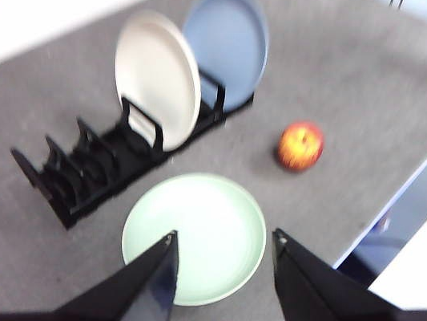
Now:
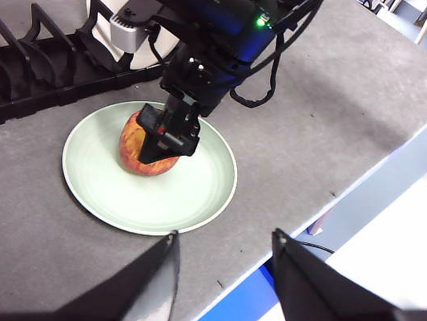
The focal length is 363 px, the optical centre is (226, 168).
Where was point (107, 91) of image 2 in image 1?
[149, 172]
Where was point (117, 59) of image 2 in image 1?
[152, 144]
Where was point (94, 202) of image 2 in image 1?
hidden
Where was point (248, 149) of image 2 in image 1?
[276, 198]
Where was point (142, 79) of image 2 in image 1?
[175, 153]
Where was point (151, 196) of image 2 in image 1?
[197, 264]
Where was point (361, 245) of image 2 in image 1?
[396, 274]
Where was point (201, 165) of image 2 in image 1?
[235, 226]
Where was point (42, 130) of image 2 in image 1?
[104, 223]
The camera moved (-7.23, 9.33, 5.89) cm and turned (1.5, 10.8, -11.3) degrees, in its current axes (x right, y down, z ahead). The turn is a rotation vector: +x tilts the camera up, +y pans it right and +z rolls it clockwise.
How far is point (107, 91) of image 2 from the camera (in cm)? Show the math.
Same point in image 1: (149, 172)
Lens distortion: small
Without the rotation = (149, 172) rotated by (-1.5, -10.8, 11.3) degrees = (74, 159)
Parallax in y = 159 - 91 = 68 px
Pixels from centre = 159 - 168 = -9 px
Depth = (focal length * move down - pixels from centre * move ahead) / parallax = (363 * 9.33 - (-9) * 5.89) / 68 = (3386.79 - (-53.01)) / 68 = 3439.8 / 68 = 50.6 cm
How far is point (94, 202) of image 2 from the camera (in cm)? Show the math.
Same point in image 1: hidden, so can't triangulate
Depth by eye: about 39.1 cm
